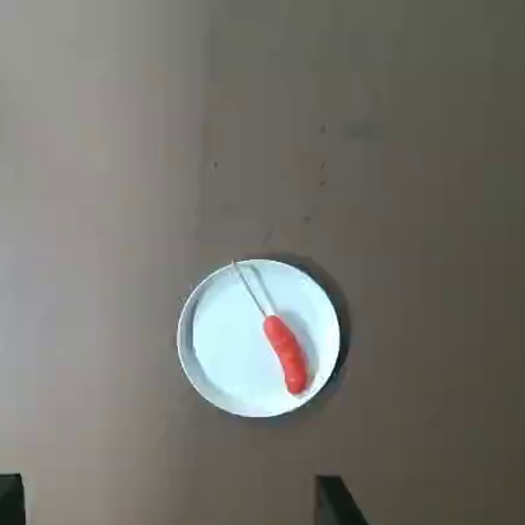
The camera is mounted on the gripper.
How far forward is the red sausage seen at (x=286, y=355), measured from the fingertips along where the gripper points? No need to be exact. Spell it out. -> thirty-nine centimetres
In this wrist-cam shot, is the red sausage seen at (x=286, y=355) on the left or the right side of the fingers? -> right
How far should the end effector advance along its axis to be level with the white plate seen at (x=224, y=362)? No need to be exact. Spell it out. -> forty-two centimetres
Which way should I jog the tool to line it up with the white plate seen at (x=224, y=362), left or right? -> right
